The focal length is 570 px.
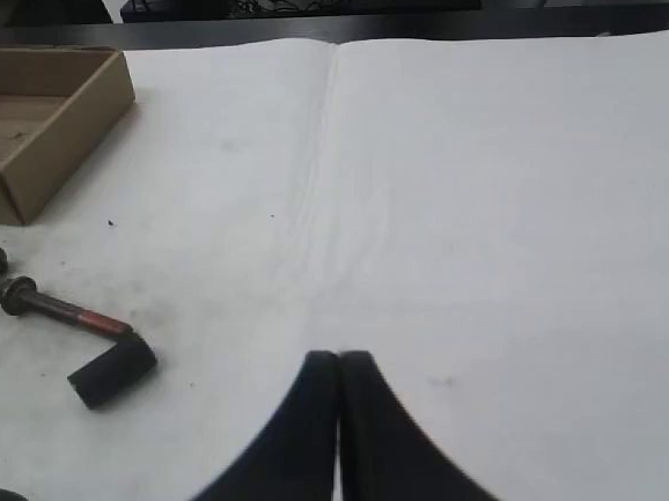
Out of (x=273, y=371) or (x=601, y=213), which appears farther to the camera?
(x=601, y=213)

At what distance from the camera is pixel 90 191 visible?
14.40 inches

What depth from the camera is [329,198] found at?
34.8 cm

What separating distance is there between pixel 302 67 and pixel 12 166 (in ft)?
0.769

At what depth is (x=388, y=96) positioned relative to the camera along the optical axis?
1.407ft

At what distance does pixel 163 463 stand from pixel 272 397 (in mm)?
50

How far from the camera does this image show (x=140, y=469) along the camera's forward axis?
0.762 ft

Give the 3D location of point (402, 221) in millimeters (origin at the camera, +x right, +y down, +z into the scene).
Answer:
(39, -17, 329)

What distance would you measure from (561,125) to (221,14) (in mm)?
1919

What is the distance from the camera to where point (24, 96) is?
0.461 meters

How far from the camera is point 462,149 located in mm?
375

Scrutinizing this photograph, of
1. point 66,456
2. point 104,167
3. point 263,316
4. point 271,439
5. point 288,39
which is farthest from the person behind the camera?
point 288,39

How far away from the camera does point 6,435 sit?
0.247 m

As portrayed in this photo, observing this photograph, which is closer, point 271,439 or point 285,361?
point 271,439

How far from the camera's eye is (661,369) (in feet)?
0.820

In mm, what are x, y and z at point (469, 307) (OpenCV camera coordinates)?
(67, 28, 281)

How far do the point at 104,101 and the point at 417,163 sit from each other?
227 millimetres

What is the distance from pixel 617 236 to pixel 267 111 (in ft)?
0.832

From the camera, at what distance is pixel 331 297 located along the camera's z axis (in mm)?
291

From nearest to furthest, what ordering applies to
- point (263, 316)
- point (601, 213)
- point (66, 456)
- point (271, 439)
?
point (271, 439)
point (66, 456)
point (263, 316)
point (601, 213)

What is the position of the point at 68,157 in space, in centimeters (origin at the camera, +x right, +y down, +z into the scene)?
(-17.3, -6.1, 37.4)

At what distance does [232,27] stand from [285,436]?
52.6cm

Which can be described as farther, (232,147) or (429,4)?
(429,4)
